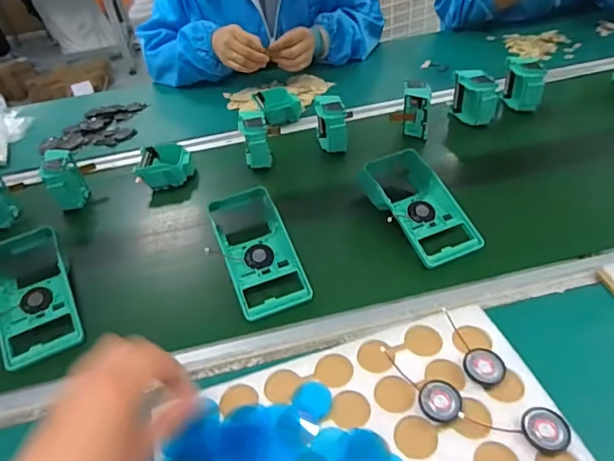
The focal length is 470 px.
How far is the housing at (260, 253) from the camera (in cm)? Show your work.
Endpoints: (236, 193), (281, 311)
Actual span ≈ 15.4 cm
Span in the image = √((281 - 236)² + (311 - 193)²) = 126 px
Distance = focal length · actual span / span in the image = 470 · 15.4 / 126 = 57.4 cm
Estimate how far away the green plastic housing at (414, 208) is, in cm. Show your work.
Endpoints: (378, 158), (461, 257)
Actual span ≈ 16.5 cm
Span in the image = √((461 - 378)² + (257 - 158)²) = 129 px
Distance = focal length · actual span / span in the image = 470 · 16.5 / 129 = 60.1 cm
